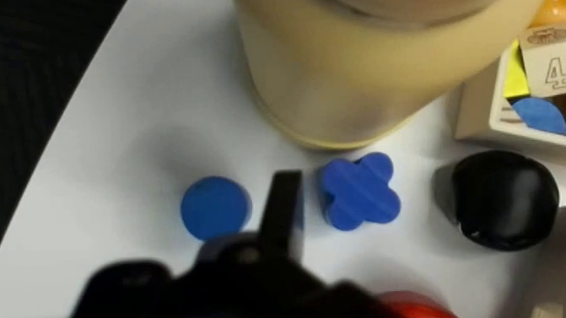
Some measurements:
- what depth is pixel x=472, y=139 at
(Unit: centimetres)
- It's about 32.6 centimetres away.
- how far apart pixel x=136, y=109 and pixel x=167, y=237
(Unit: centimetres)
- approx 7.2 centimetres
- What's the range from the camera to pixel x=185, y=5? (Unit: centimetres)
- It's roughly 35.3 centimetres from the lens.
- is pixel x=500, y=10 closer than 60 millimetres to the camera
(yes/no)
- No
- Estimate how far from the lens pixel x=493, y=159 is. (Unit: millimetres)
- Around 304 millimetres.
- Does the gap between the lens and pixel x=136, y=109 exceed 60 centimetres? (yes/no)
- No
